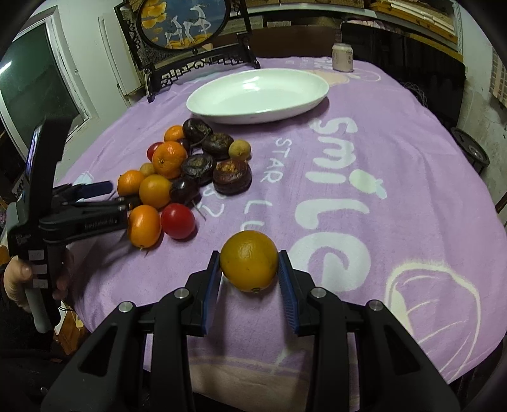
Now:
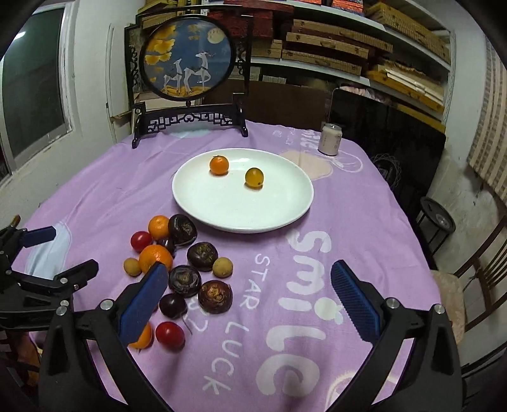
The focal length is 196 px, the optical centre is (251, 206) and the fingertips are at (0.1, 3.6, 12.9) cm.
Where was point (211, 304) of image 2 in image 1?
[226, 179]
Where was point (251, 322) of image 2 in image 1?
[274, 195]
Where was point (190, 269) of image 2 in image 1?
[205, 155]
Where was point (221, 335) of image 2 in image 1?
[239, 216]
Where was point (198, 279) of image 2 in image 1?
[212, 161]
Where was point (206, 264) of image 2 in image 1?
[221, 150]
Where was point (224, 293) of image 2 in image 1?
[240, 167]
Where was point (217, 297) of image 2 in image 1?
[232, 171]
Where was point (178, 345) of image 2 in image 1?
[188, 233]
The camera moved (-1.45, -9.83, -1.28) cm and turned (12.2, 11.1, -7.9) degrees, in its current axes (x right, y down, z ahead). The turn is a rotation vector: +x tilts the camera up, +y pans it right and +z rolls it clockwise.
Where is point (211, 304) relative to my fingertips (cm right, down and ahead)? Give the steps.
Same point in image 1: (226, 179)
Lens distortion: too large to triangulate
Estimated depth ≈ 18.9 cm
Right of the camera ≈ -4.2 cm
Down from the camera ≈ 10.5 cm
Offset = (right, down, depth) − fingertips = (-4.2, 10.5, 18.9) − (0.1, 3.6, 12.9) = (-4.3, 6.9, 6.0) cm
Is that point where the fingertips would close? no
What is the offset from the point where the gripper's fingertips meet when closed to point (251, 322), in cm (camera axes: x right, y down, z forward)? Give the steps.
Same point in image 1: (274, 195)
Lens distortion: too large to triangulate
Estimated depth ≈ 19.1 cm
Right of the camera ≈ 0.0 cm
Down from the camera ≈ 12.9 cm
Offset = (right, down, depth) − fingertips = (0.0, 12.9, 19.1) − (0.1, 3.6, 12.9) = (-0.1, 9.3, 6.2) cm
Is that point where the fingertips would close? no
